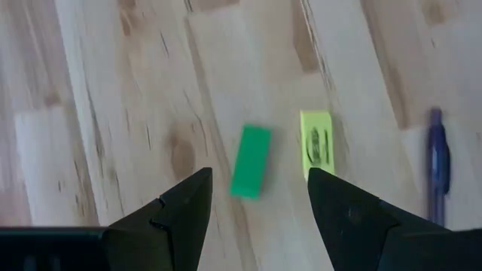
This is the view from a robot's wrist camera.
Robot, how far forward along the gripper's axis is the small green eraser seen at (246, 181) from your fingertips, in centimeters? Approx. 5.0 cm.
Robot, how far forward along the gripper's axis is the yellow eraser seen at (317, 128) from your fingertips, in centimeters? Approx. 6.6 cm.
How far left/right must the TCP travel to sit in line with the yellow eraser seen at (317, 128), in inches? 1.6 in right, approximately.
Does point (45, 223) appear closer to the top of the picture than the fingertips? No.
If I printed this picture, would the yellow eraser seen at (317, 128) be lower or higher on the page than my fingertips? The yellow eraser seen at (317, 128) is higher in the picture.
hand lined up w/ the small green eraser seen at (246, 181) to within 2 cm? No.
